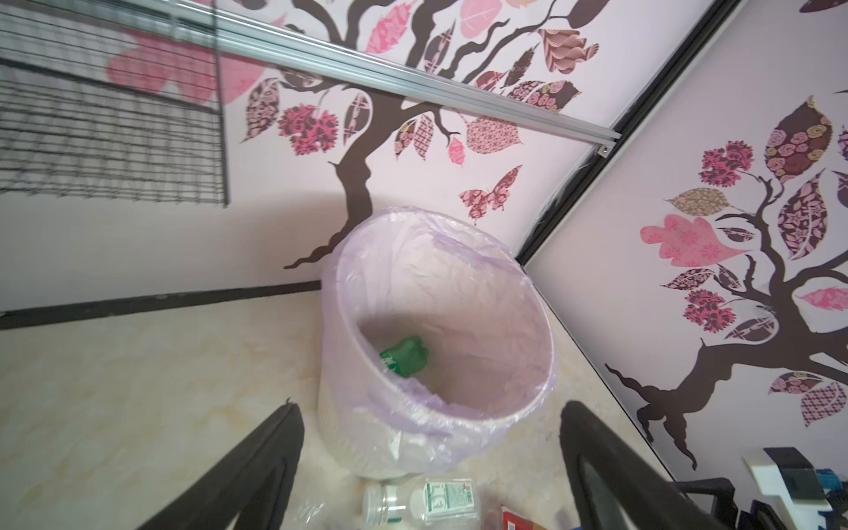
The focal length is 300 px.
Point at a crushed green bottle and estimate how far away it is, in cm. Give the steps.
Pixel: (404, 357)
Opposite edges: (397, 343), (416, 373)
Span in the image = √((416 − 397)² + (373 − 343)²) = 36 px
Real span ≈ 6.1 cm
Depth = focal length × real span / span in the image = 300 × 6.1 / 36 = 50.8 cm
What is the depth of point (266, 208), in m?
0.494
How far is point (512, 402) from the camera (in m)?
0.297
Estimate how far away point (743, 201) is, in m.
0.589
